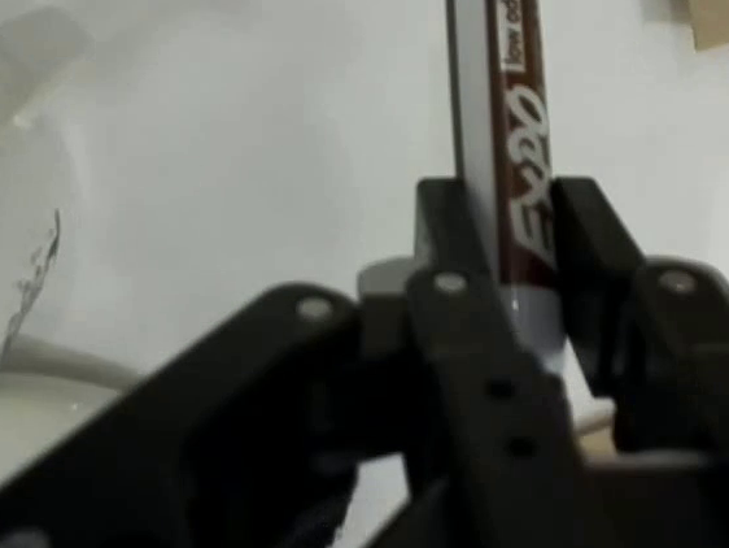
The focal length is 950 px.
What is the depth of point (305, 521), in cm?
11.6
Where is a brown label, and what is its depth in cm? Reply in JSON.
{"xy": [523, 172], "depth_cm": 16.0}
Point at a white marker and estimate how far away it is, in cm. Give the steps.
Location: (500, 111)
Endpoints: (452, 137), (547, 130)
Size in the image = sqrt((547 - 452)**2 + (137 - 130)**2) = 95 px
Actual size ~ 1.6 cm
Distance from the camera = focal length * actual size / size in the image = 950 * 1.6 / 95 = 16.0 cm
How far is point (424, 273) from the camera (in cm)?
13.2
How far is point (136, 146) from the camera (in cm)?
26.8
